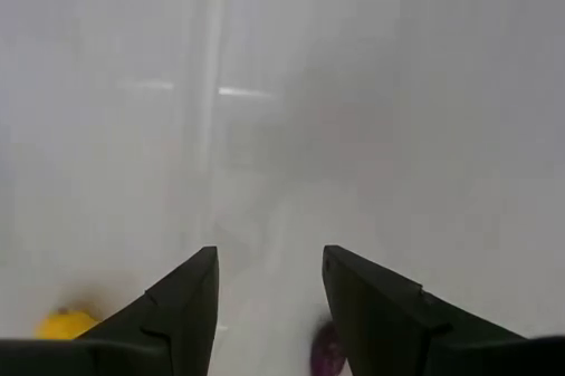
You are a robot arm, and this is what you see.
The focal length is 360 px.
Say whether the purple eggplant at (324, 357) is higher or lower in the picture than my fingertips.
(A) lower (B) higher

(A) lower

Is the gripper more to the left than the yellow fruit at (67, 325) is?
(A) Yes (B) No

(B) No

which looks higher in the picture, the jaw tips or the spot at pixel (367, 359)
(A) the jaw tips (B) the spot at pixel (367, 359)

(A) the jaw tips

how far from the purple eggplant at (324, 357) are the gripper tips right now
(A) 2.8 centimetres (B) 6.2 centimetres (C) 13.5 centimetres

(C) 13.5 centimetres

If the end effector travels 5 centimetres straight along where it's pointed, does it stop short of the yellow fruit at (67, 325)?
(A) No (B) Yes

(B) Yes

